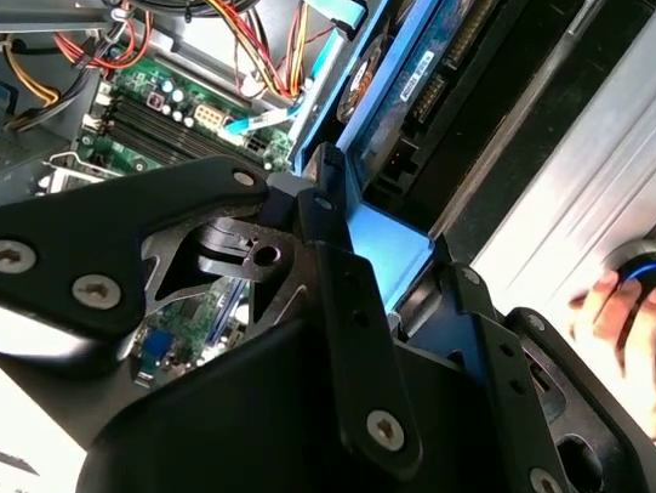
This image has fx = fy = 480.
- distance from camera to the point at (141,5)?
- about 28.0 cm
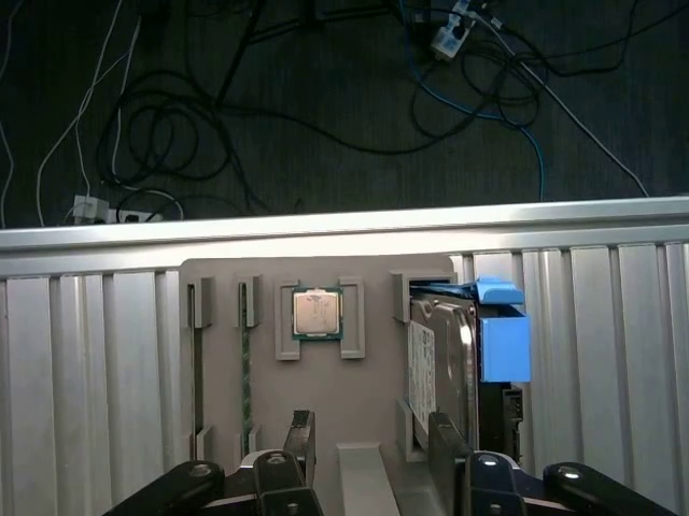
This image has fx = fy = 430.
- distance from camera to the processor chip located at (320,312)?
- about 30.8 cm
